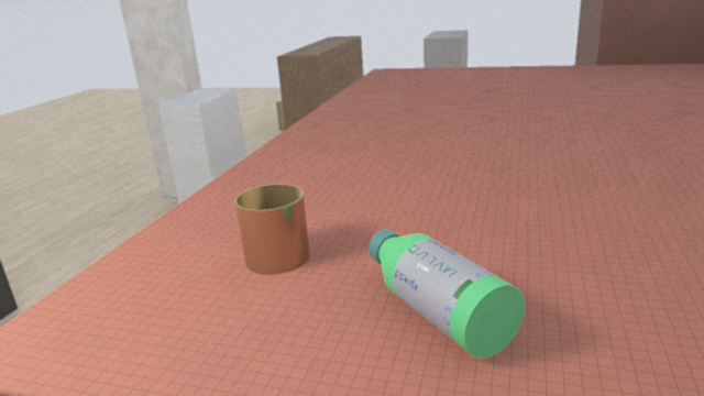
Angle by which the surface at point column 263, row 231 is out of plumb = 0 deg
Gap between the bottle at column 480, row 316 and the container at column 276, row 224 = 2.7 inches
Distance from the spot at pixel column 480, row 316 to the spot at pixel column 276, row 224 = 7.9 inches
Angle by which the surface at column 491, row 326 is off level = 90 deg
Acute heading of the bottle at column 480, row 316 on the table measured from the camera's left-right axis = 60 deg
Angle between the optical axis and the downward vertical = 67 deg
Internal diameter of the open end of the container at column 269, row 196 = 2.4 inches
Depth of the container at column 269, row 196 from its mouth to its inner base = 2.2 inches
